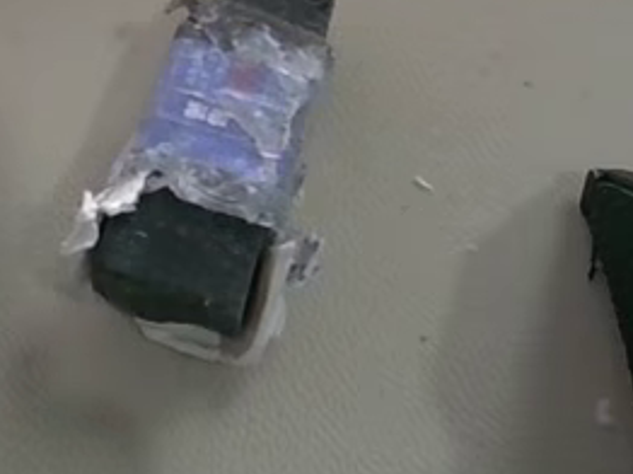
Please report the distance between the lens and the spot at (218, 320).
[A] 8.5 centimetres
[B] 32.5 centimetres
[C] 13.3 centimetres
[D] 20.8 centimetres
[A] 8.5 centimetres
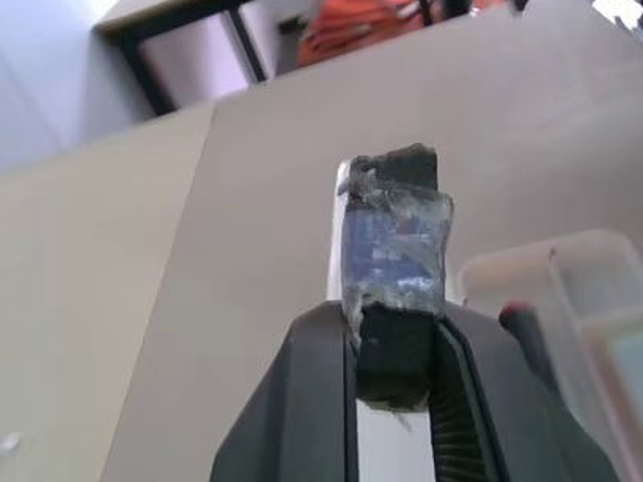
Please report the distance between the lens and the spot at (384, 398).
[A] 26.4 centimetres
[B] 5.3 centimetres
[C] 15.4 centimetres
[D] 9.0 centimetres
[D] 9.0 centimetres
